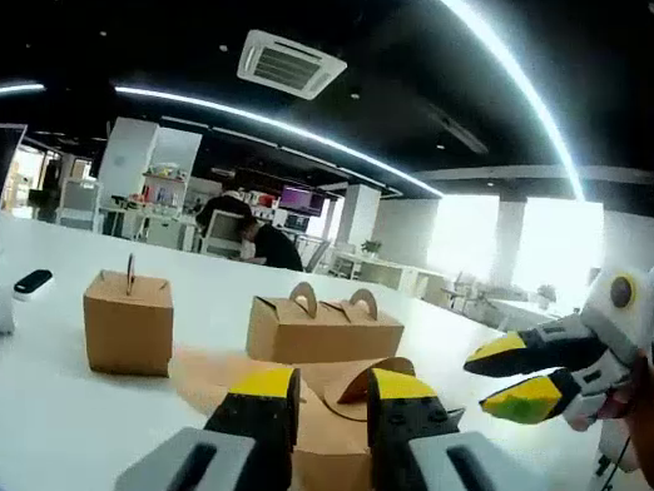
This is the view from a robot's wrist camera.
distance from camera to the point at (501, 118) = 227 cm
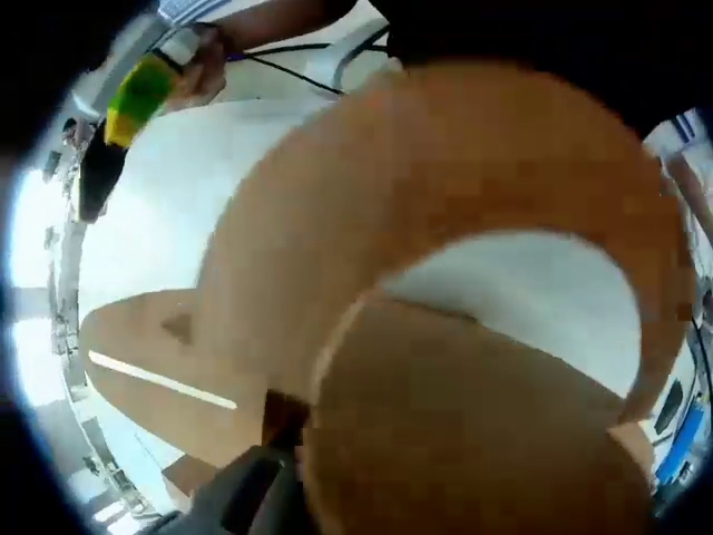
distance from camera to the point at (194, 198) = 16 cm
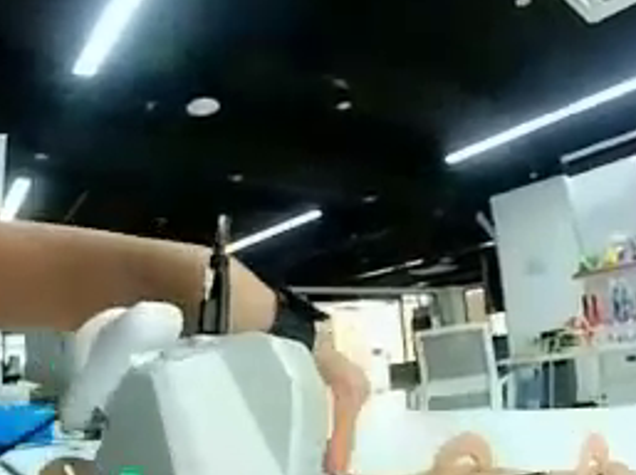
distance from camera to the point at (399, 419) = 121 cm
